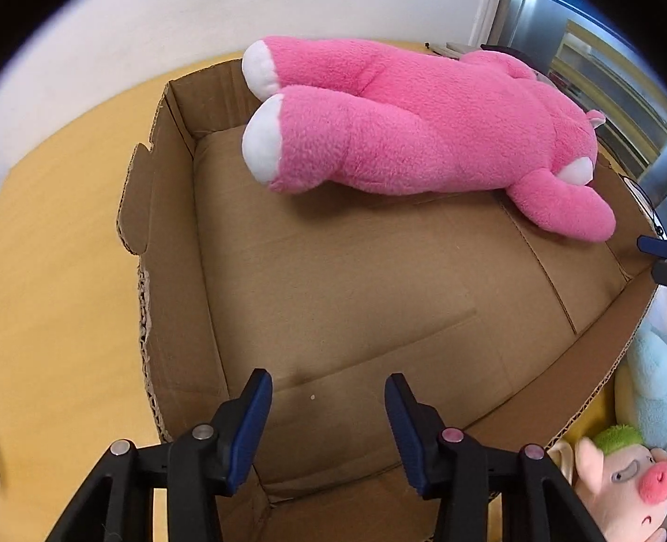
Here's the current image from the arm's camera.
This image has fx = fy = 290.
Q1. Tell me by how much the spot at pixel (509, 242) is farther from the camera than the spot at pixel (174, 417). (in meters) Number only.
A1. 0.121

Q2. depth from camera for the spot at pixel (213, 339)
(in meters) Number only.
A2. 0.152

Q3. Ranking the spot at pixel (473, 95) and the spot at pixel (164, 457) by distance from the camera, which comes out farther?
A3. spot at pixel (473, 95)

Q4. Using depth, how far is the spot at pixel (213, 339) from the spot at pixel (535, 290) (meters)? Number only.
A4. 0.233

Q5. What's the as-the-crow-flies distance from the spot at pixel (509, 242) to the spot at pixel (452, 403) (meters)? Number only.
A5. 0.141

